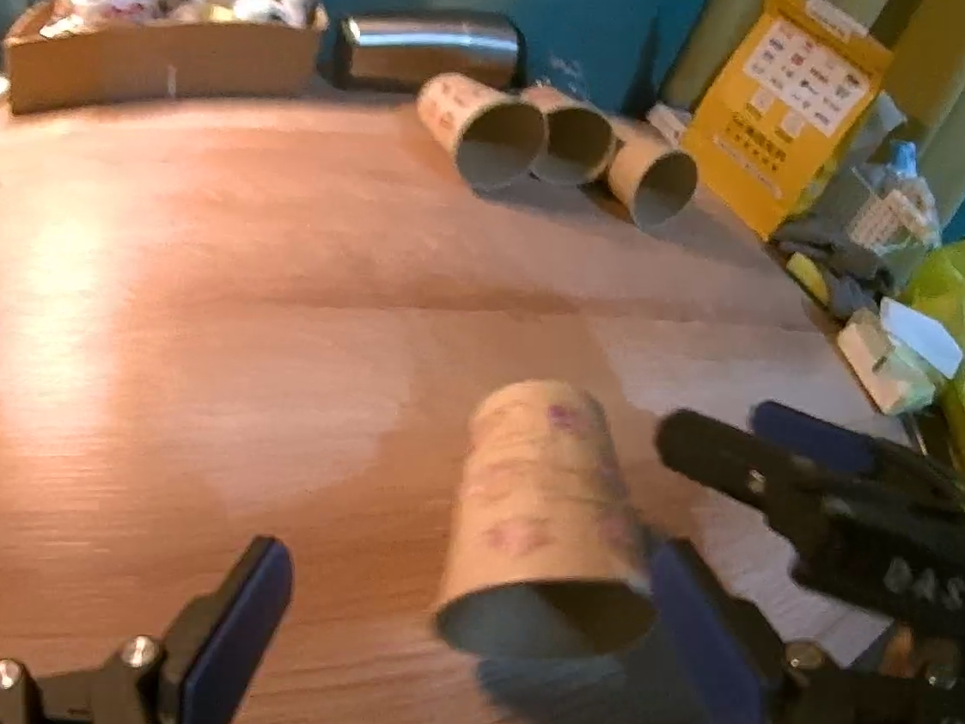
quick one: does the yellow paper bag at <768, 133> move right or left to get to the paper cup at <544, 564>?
left
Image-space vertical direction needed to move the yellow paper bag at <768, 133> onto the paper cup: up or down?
down
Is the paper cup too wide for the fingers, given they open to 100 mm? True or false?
false
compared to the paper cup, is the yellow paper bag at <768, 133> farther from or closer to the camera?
farther
